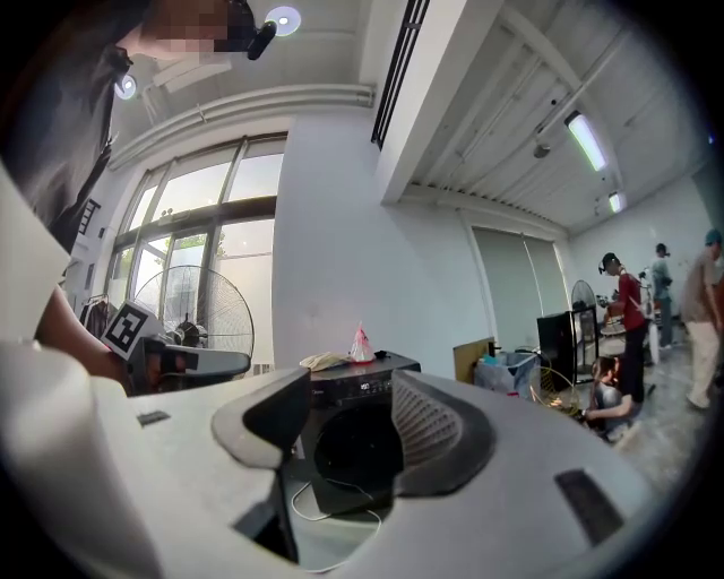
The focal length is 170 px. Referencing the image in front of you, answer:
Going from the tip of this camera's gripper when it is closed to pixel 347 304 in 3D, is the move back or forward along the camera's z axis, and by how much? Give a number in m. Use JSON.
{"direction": "forward", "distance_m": 1.412}

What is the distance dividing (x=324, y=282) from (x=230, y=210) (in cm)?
164.5

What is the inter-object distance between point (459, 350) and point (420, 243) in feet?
3.975

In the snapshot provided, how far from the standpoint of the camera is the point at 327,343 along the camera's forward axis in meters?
1.424

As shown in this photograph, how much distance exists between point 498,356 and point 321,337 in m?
1.869

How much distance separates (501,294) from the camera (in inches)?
77.57

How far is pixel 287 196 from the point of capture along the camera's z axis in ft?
5.522

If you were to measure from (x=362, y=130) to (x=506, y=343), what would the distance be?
3807 millimetres

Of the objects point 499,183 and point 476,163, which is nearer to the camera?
point 476,163

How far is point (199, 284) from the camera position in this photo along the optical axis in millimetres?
1610

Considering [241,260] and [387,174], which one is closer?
[387,174]

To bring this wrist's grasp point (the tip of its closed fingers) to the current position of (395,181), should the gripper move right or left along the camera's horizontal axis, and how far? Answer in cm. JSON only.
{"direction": "right", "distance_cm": 41.1}

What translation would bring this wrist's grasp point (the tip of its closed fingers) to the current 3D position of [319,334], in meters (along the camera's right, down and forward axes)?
(-0.291, 0.340, 1.325)

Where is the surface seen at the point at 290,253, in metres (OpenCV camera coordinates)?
(-0.607, -0.332, 1.547)

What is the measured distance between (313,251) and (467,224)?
1.990 metres

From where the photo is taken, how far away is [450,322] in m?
1.618

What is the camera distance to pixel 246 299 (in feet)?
5.578

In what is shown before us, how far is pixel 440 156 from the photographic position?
1.391 m

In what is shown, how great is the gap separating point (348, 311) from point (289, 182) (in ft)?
5.318

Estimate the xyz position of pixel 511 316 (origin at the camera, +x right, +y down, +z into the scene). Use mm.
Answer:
(2267, 393, 1919)

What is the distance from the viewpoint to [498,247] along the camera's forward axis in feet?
7.114

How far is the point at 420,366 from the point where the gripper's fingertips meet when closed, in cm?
78.4

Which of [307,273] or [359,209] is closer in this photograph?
[307,273]

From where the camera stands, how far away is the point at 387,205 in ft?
5.973

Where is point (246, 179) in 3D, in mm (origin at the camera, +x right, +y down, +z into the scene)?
(-1628, -1656, 2056)
